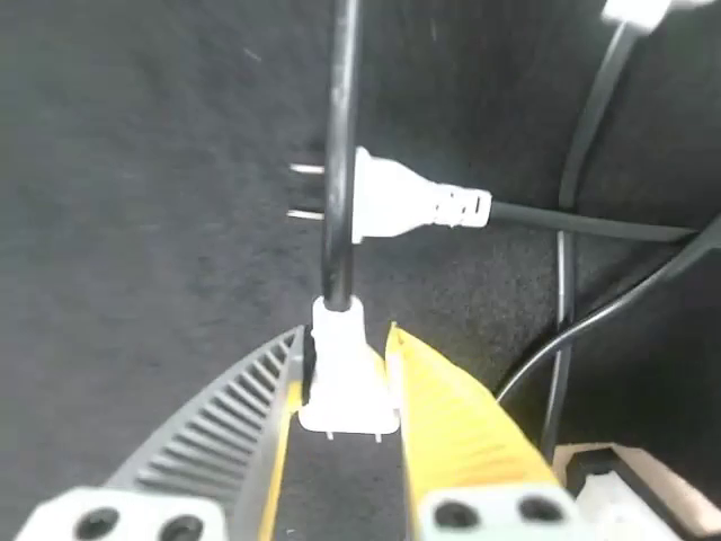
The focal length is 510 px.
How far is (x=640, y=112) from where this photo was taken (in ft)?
0.442

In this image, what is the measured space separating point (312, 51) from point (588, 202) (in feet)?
0.283

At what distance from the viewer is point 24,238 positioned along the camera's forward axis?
15.7 centimetres

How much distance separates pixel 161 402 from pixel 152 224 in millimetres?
65

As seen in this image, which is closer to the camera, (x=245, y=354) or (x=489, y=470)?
(x=489, y=470)

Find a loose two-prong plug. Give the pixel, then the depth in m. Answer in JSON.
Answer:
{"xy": [389, 203], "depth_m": 0.128}

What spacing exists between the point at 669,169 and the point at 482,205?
0.178 feet

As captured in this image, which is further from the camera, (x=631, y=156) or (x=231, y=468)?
(x=631, y=156)

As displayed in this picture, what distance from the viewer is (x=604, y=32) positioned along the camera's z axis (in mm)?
127

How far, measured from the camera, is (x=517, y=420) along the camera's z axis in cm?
17.3

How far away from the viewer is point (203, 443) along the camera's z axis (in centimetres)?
8.9

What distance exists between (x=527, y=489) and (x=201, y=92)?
119 mm

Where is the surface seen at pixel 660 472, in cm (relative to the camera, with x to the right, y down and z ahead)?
(10.8, 7.2, 17.8)

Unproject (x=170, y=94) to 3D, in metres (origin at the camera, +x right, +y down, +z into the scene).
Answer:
(-0.047, -0.046, 0.138)

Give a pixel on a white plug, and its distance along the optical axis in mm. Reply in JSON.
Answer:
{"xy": [339, 389], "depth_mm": 125}

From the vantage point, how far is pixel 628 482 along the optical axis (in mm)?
172

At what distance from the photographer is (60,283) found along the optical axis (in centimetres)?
16.2

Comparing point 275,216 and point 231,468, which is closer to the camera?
point 231,468

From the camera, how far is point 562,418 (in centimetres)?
17.2
